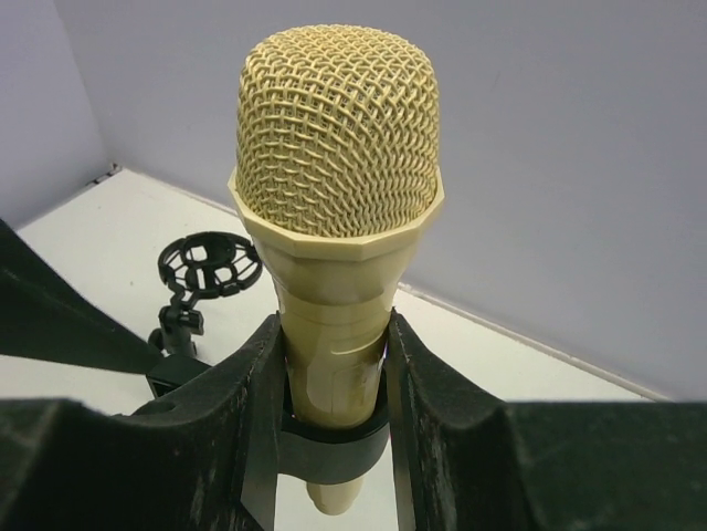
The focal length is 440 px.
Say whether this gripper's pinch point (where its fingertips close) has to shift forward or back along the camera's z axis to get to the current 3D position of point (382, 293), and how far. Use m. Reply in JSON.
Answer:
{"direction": "back", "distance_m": 0.038}

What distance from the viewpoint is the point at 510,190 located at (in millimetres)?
511

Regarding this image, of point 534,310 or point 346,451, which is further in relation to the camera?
point 534,310

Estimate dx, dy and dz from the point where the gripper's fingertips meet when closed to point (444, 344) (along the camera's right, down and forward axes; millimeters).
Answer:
(129, 87, 456)

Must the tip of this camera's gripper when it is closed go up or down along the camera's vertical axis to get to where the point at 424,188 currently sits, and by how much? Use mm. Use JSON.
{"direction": "up", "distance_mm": 37}

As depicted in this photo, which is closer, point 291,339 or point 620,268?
point 291,339

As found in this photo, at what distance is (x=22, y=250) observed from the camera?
143 millimetres

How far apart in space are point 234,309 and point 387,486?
306 millimetres

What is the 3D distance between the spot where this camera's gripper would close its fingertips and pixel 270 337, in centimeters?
3.4

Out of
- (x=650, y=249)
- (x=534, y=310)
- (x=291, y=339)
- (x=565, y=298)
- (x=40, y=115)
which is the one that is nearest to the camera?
(x=291, y=339)

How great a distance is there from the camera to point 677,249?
0.464m

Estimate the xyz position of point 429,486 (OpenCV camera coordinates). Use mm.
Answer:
(10, 31, 62)

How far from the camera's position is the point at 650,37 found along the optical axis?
14.41 inches

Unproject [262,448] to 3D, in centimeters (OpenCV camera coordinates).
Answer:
(-2.2, 4.2, 10.0)

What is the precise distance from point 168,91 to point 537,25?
0.527 m

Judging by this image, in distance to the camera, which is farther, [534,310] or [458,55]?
[534,310]

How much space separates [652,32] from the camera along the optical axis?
0.364 m

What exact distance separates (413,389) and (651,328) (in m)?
0.581

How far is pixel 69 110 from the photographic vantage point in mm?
726

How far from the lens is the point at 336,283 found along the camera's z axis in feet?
0.327

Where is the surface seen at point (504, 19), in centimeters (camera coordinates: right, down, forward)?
(14.0, -23.5, 40.6)

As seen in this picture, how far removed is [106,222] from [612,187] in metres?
0.723

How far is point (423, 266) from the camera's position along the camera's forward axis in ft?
2.124

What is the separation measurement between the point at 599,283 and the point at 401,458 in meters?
0.527

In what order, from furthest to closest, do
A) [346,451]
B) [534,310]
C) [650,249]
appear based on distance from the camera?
1. [534,310]
2. [650,249]
3. [346,451]

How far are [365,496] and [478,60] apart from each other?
46.8 centimetres

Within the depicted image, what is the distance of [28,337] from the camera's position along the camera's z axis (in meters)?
0.158
